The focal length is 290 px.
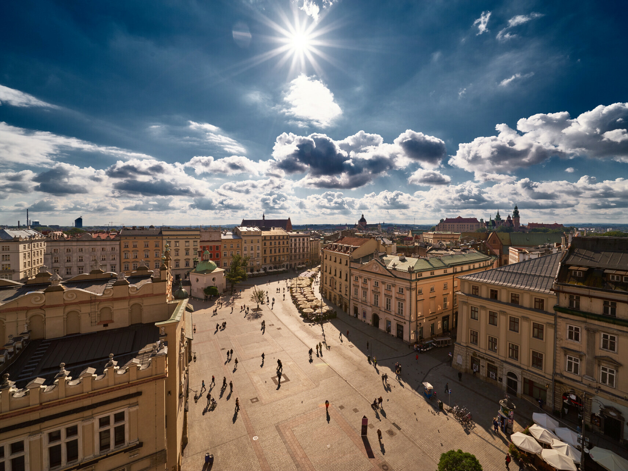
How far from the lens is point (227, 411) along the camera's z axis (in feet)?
92.7

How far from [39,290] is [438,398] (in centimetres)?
3630

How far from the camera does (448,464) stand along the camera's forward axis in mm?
18811

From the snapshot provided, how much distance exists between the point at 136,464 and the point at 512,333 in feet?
115

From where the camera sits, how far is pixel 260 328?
164 feet

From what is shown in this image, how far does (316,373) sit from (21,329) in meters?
27.7

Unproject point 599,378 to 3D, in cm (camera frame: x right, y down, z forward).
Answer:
(2475, 1243, 2557)

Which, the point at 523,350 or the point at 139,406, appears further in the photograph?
the point at 523,350

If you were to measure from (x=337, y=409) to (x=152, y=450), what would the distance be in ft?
57.5

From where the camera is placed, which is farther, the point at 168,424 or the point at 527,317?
the point at 527,317

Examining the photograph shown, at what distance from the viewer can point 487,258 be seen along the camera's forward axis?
5579 cm

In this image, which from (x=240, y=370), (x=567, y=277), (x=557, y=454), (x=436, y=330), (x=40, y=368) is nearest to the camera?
(x=40, y=368)

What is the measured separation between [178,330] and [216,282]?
55.3 metres

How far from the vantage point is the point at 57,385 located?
13.9m

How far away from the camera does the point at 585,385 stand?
86.3 ft

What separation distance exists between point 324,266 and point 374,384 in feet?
126

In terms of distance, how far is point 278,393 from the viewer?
30884mm

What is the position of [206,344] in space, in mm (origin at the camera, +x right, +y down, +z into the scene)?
(-16277, 16540, 43325)

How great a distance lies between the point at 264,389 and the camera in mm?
31650

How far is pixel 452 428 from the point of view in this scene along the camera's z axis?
26.4m

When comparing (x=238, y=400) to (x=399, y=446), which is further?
(x=238, y=400)

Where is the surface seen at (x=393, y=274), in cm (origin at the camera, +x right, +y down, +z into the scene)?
(1256, 639, 4634)

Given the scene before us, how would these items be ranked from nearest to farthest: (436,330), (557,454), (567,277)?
1. (557,454)
2. (567,277)
3. (436,330)
